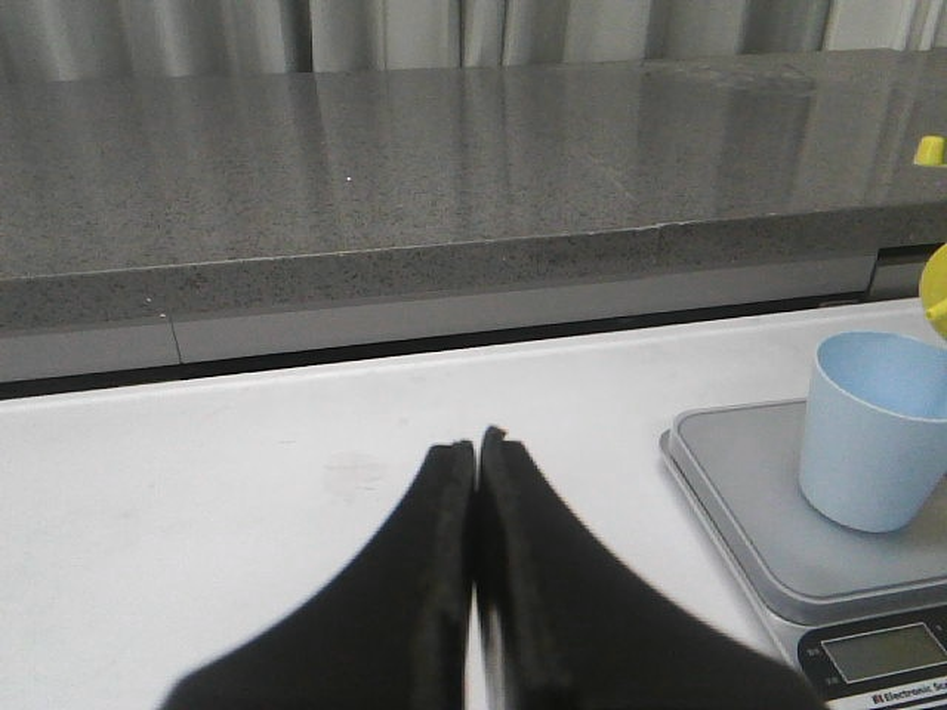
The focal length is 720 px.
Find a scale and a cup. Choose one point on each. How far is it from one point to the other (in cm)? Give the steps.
Scale: at (850, 602), depth ≈ 34.5 cm
Cup: at (873, 462), depth ≈ 34.4 cm
Difference in the image plane ≈ 6.7 cm
Depth difference = 34.5 - 34.4 = 0.1 cm
Distance = √(difference in the image plane² + depth difference²) = √(6.7² + 0.1²) = 6.7 cm
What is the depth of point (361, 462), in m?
0.47
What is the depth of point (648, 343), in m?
0.60
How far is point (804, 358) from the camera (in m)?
0.58
